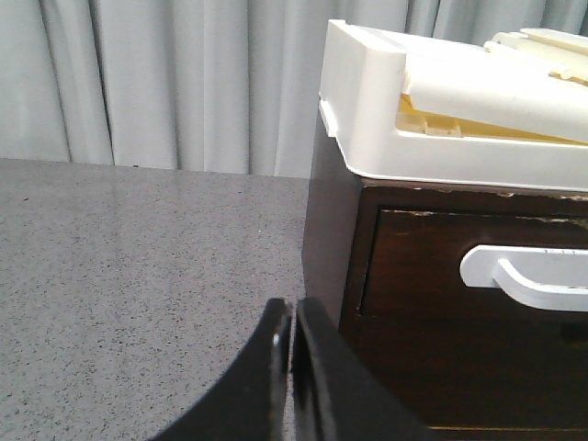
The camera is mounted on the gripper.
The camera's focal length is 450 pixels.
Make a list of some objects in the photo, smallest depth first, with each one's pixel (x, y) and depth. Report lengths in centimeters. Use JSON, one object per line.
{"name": "white plastic container", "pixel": [396, 106], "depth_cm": 25.4}
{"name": "dark brown wooden cabinet", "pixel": [382, 258], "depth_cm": 28.2}
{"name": "white curtain", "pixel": [220, 85], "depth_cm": 72.7}

